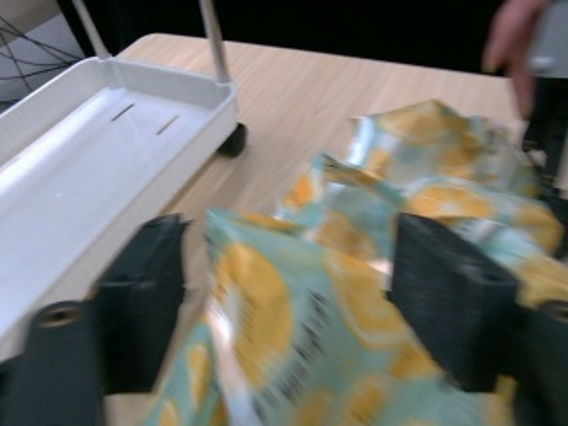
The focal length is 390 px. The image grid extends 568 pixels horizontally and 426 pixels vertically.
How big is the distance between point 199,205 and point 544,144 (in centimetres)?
25.8

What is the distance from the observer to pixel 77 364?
2.03 inches

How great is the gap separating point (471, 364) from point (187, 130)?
344mm

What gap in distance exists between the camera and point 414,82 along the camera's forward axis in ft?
1.510

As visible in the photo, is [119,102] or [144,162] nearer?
[144,162]

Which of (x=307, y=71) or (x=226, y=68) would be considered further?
(x=307, y=71)

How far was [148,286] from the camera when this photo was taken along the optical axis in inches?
2.68

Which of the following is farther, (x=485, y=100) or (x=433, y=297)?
(x=485, y=100)

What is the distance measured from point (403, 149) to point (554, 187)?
4.02 inches

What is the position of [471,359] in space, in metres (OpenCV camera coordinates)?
(0.034, 0.027, 0.073)

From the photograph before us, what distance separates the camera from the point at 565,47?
20.7 cm

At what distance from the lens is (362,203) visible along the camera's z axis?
26.9cm

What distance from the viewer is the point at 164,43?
0.573m

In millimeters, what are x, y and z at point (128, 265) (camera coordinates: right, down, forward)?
(-30, 10, 73)

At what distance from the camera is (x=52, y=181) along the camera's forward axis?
1.089 feet

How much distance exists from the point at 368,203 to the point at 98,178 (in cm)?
23.4

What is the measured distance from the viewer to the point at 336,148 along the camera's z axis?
39.3cm
